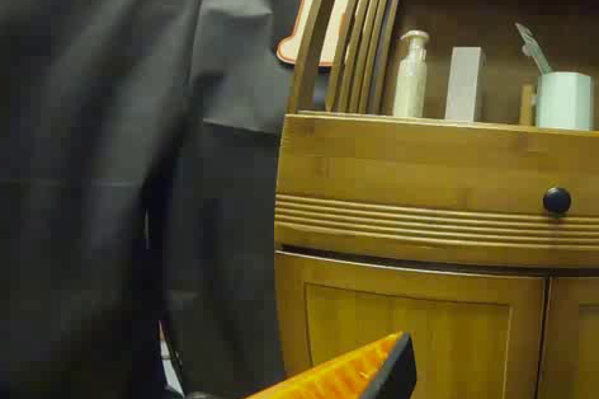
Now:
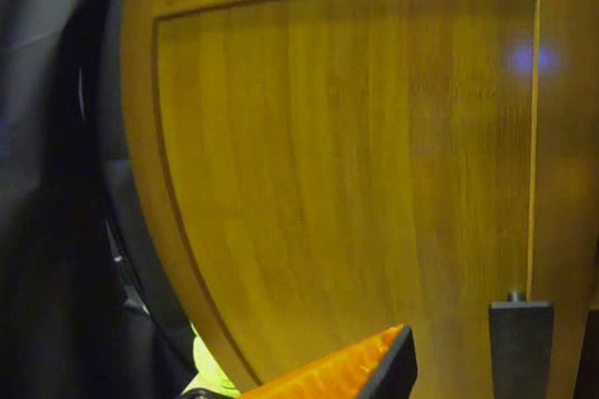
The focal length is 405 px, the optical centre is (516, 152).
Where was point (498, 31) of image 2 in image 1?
[492, 319]
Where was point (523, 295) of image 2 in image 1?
out of view
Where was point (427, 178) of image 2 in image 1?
[457, 372]
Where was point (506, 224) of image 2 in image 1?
[493, 391]
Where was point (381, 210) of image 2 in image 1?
[433, 383]
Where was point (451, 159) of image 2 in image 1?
[469, 365]
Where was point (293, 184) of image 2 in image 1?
hidden
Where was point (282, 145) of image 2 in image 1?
hidden
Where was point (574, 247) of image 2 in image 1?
out of view
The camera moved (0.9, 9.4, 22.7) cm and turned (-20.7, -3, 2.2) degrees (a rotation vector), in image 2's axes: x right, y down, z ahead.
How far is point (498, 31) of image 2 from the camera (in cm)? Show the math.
In image 1: (492, 319)
Lens distortion: too large to triangulate
Depth by eye ≈ 15.1 cm
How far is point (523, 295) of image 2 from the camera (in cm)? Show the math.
In image 1: out of view, so can't triangulate
Depth by eye ≈ 19.9 cm
